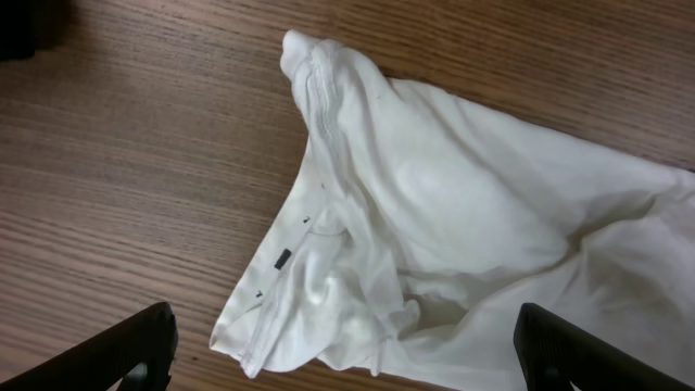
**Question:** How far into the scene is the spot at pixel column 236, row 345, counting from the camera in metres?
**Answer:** around 0.216 meters

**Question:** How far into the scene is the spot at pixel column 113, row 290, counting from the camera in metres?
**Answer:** around 0.212 meters

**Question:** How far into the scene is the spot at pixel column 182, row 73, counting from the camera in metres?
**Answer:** around 0.172 meters

